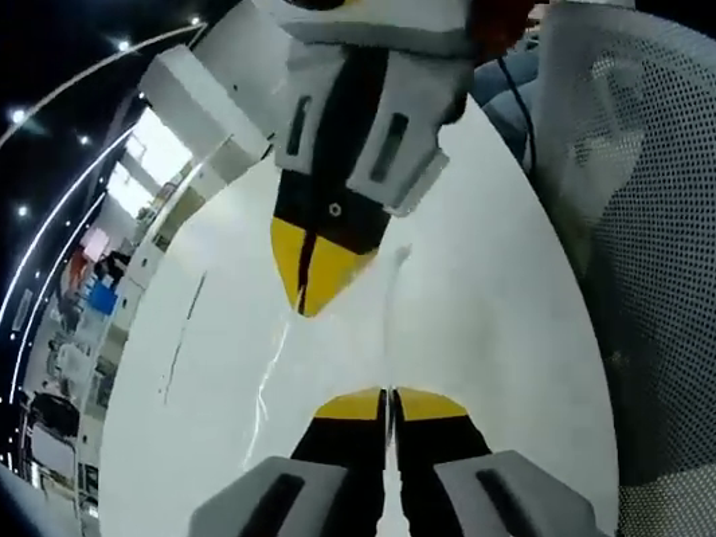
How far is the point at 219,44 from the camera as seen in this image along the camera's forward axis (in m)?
3.051

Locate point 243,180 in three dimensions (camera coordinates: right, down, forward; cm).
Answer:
(-37.5, -27.9, 83.8)

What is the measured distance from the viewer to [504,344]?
0.171 metres

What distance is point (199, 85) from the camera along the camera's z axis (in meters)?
2.859

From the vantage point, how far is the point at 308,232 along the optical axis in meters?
0.131

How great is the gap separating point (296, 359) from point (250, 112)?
4.943 metres

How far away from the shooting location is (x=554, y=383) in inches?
5.36

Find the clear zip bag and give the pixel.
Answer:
[337,336]

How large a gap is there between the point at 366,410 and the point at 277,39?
4.700 meters

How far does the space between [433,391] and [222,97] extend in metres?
4.425

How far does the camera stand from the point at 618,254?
0.132 meters

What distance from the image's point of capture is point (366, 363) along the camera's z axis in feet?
0.740

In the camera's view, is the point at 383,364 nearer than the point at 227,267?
Yes

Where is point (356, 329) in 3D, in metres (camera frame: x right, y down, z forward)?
(-0.002, 0.055, 0.251)

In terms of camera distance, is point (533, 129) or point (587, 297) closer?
point (587, 297)

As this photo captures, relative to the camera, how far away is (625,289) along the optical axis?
0.414ft

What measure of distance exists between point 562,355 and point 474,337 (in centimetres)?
6.5

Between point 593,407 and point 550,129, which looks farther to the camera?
point 550,129

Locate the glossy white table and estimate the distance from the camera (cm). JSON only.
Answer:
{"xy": [499, 309], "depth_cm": 18.7}
